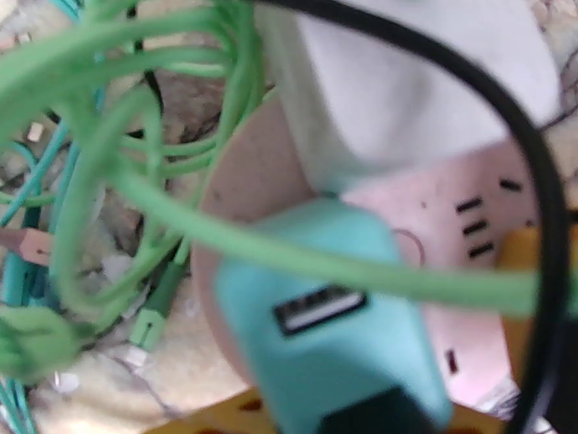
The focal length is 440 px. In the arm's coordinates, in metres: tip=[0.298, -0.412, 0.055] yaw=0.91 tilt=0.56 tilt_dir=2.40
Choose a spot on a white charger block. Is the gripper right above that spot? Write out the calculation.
White charger block: at (369, 111)
Going straight down, the gripper lands at: (321, 387)
Error right in the picture ~ 0.005 m
Error up in the picture ~ 0.053 m
Picture right, in the arm's axes = (cos(yaw), sin(yaw)) = (cos(0.91), sin(0.91)) = (0.614, 0.790)
Picture up, in the arm's axes = (-sin(yaw), cos(yaw)) = (-0.790, 0.614)
Move = error right * picture right + error up * picture up = 0.005 * (0.614, 0.790) + 0.053 * (-0.790, 0.614) = (-0.039, 0.036) m
Target = tip + move = (0.298, -0.412) + (-0.039, 0.036) = (0.259, -0.376) m
Distance to move = sqrt((-0.039)**2 + 0.036**2) = 0.053 m
Lined up (within 0.02 m)? 0.053 >= 0.02, so no
